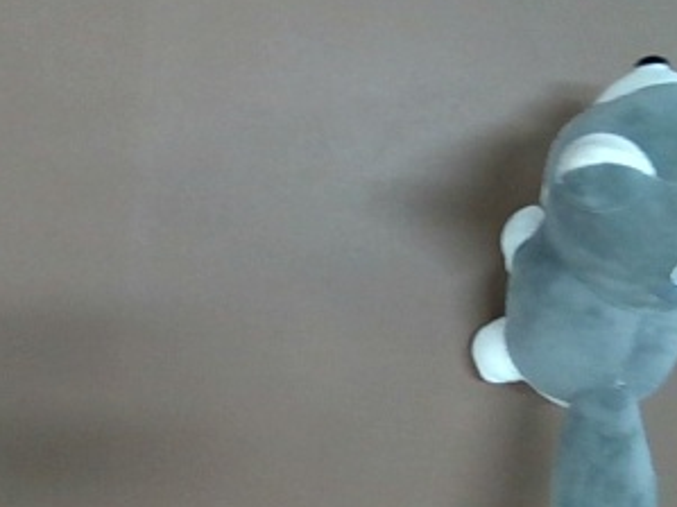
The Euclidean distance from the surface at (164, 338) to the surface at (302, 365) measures 9.0 cm.
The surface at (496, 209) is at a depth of 57.1 cm.
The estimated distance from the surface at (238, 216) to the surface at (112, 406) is 14.7 cm.
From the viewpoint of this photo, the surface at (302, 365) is 56.2 cm away.
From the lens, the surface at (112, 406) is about 54.9 cm away.
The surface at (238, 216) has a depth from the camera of 55.1 cm.
